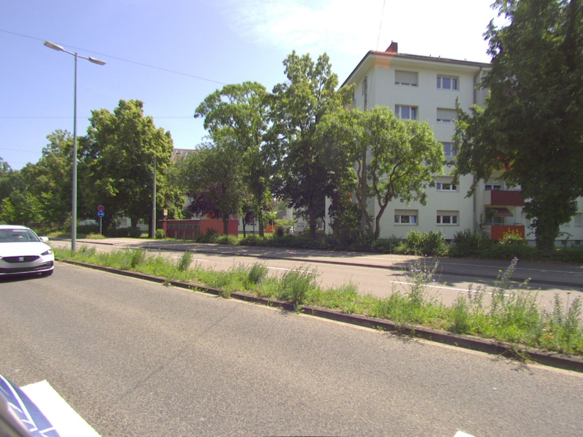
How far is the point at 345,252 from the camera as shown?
19794mm

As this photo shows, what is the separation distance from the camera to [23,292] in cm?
801

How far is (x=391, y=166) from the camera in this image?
2367cm

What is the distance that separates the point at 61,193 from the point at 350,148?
161 feet

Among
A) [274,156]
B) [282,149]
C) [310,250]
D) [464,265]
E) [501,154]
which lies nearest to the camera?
[464,265]

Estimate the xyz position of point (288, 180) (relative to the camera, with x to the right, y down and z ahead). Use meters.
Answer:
(-0.22, -2.83, 27.46)

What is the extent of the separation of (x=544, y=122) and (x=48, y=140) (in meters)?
72.7

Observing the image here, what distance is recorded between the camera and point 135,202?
154ft

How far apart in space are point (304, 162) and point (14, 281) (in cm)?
1547

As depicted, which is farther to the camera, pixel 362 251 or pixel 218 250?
pixel 218 250

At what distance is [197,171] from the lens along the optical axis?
103ft

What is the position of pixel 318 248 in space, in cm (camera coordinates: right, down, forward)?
(168, 178, 2247)

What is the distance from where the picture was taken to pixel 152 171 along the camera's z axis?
49.6m

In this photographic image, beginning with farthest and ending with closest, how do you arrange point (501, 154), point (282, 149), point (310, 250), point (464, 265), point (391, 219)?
point (391, 219) > point (282, 149) > point (310, 250) > point (501, 154) > point (464, 265)

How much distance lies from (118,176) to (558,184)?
44003mm

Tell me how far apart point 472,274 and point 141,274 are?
9.95 metres

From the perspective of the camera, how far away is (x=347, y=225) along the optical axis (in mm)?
23032

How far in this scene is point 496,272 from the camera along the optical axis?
11362 mm

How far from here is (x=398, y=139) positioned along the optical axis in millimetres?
18664

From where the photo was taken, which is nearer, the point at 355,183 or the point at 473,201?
the point at 355,183

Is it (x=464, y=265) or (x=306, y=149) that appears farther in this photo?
(x=306, y=149)

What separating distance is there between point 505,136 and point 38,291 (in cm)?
1522

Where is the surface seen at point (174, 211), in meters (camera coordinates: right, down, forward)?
(-15.70, -0.98, 49.85)
